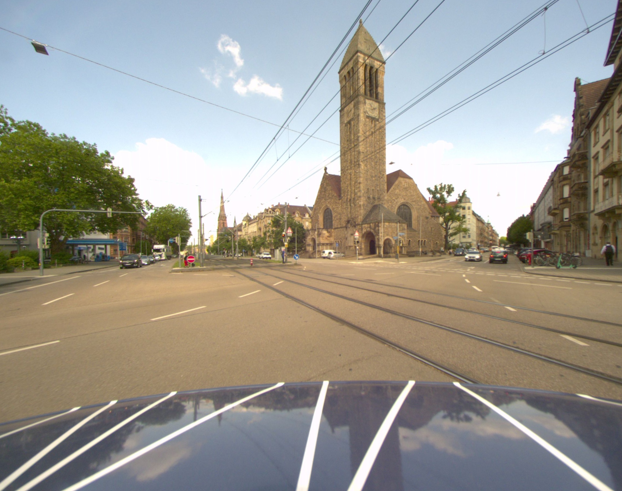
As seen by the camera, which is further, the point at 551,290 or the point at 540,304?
the point at 551,290

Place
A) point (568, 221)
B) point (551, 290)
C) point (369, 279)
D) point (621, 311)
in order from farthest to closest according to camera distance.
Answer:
point (568, 221), point (369, 279), point (551, 290), point (621, 311)

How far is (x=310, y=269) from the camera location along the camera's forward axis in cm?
2206

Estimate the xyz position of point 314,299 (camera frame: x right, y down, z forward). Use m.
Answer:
(0.15, 1.84, 8.46)

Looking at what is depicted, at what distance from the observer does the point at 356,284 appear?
12.9 metres

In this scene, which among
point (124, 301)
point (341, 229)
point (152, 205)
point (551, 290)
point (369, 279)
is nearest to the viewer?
point (124, 301)

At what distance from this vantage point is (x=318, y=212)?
64490mm

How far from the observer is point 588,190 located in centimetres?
2782

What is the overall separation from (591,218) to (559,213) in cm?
2043

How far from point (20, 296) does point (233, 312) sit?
12.6 m

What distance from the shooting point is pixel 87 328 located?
6120mm

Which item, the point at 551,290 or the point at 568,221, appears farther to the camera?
the point at 568,221

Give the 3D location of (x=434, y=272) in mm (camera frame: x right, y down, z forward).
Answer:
(9919, 2203, 19670)

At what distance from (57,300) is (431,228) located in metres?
67.1

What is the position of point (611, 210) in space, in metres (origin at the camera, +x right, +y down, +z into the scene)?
(23.86, -2.80, 18.75)

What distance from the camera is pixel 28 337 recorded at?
5740 mm

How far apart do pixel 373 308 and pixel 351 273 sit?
12.6m

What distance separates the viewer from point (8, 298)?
12003mm

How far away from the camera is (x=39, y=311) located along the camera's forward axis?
335 inches

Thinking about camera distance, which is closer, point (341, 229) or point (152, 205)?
point (152, 205)

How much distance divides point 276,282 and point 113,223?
146ft

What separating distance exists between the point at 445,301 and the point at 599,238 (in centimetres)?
3000

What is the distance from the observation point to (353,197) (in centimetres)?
5274
